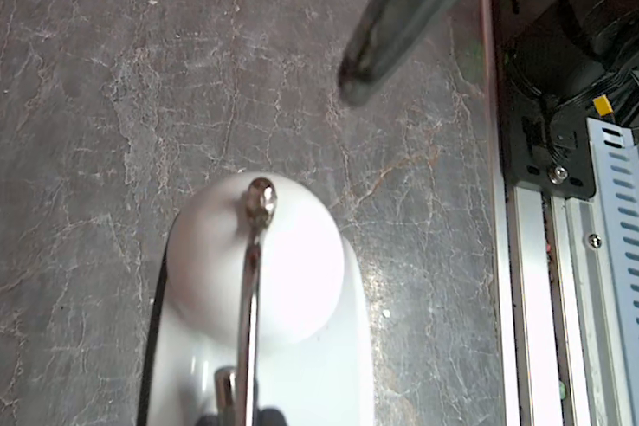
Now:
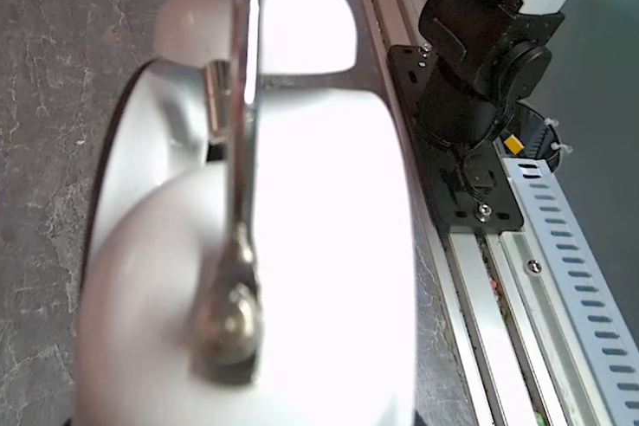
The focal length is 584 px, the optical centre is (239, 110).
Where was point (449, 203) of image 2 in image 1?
[524, 155]
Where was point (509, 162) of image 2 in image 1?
[594, 124]
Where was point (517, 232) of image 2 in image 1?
[585, 201]
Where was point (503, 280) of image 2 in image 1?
[559, 247]
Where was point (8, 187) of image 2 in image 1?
[74, 36]
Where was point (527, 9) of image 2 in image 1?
out of view
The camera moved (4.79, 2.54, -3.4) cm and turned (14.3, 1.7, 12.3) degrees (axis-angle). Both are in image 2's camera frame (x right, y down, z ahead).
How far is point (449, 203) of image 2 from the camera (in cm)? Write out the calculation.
Same point in image 1: (524, 155)
Lens distortion: small
With the camera's turn undone = (524, 155) rotated by (-14.3, -1.7, -12.3) degrees = (532, 242)
Shift in x = 532 - 449 = 83 px
Pixels from centre = 532 - 239 = 293 px
Depth = (focal length * move right - pixels from centre * move ahead) / shift = (584 * 4.79 - 293 * (-3.4)) / 83 = (2797.36 - (-996.2)) / 83 = 3793.56 / 83 = 45.7 cm
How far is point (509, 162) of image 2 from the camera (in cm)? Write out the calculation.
Same point in image 1: (594, 124)
Lens distortion: small
With the camera's turn undone = (594, 124) rotated by (-14.3, -1.7, -12.3) degrees = (588, 195)
Shift in x = 588 - 509 = 79 px
Pixels from centre = 588 - 239 = 349 px
Depth = (focal length * move right - pixels from centre * move ahead) / shift = (584 * 4.79 - 349 * (-3.4)) / 79 = (2797.36 - (-1186.6)) / 79 = 3983.96 / 79 = 50.4 cm
